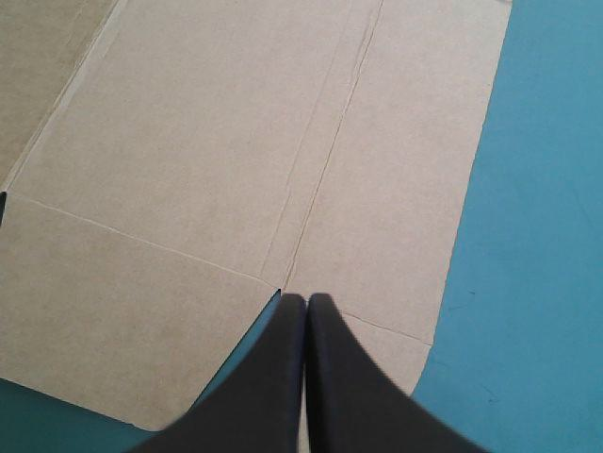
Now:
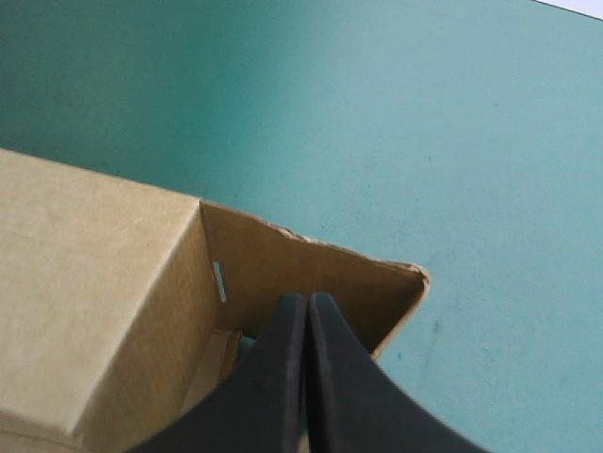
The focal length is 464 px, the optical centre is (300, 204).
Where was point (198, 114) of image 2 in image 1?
out of view
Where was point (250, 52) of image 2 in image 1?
out of view
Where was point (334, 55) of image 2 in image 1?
out of view
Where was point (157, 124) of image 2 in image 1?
out of view
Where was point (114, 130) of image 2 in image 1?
out of view
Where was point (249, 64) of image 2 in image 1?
out of view
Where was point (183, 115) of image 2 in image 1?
out of view
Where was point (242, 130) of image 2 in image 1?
out of view
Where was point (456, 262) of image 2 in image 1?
out of view
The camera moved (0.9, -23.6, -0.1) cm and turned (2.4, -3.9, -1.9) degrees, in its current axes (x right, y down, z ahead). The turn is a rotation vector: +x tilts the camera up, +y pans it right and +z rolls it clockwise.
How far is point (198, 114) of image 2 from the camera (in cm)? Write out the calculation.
Match in image 1: out of view, so can't triangulate
Estimated depth: about 42.8 cm
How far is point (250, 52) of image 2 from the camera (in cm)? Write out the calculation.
Match in image 1: out of view, so can't triangulate
Estimated depth: about 45.1 cm
